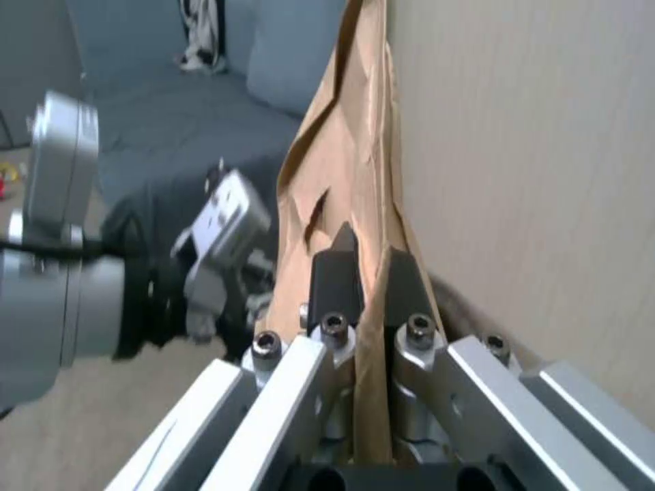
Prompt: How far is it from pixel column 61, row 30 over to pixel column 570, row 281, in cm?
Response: Just about 242 centimetres.

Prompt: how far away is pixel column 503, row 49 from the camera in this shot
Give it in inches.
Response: I'd estimate 29 inches.

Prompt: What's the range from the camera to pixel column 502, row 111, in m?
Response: The camera is 0.78 metres from pixel column 502, row 111.

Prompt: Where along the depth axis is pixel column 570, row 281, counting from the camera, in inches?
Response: Roughly 30 inches from the viewpoint.

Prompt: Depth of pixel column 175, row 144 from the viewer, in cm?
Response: Roughly 98 centimetres from the viewpoint.

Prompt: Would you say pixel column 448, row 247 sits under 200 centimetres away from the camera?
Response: yep

